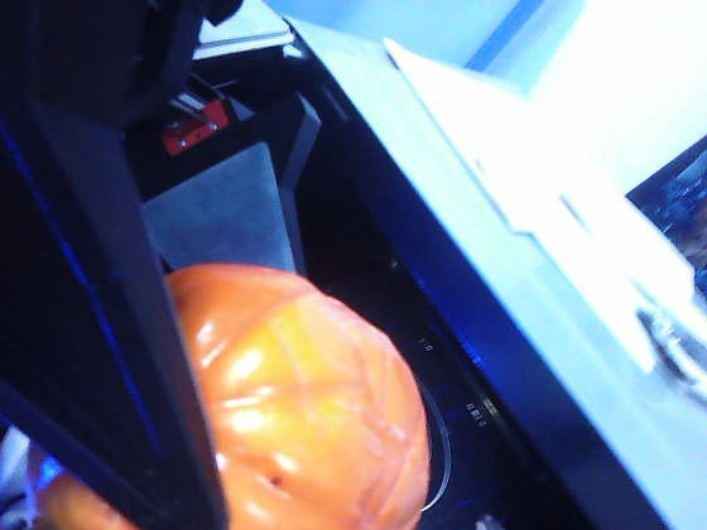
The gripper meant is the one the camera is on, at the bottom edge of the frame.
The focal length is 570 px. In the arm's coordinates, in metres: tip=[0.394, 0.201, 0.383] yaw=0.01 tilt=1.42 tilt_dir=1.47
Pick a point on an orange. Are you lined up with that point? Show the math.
Orange: pixel (303, 418)
Where the gripper would land if lowered vertically: (256, 524)
Gap right in the image ≈ -0.005 m (as if seen from straight overhead; perspective puts the point's pixel right of the landing spot)
Gap up in the image ≈ 0.008 m
Image right, in the arm's axes = (cos(yaw), sin(yaw)) = (cos(0.01), sin(0.01)) = (1.000, 0.010)
Image up, in the arm's axes = (-sin(yaw), cos(yaw)) = (-0.010, 1.000)
Move = gap right · image right + gap up · image up = -0.005 · (1.000, 0.010) + 0.008 · (-0.010, 1.000) = (-0.005, 0.008) m
Goal = tip + move = (0.394, 0.201) + (-0.005, 0.008) = (0.389, 0.209) m
Length of the move = √((-0.005)² + 0.008²) = 0.009 m
Lined up (within 0.02 m)? 0.009 < 0.02, so yes
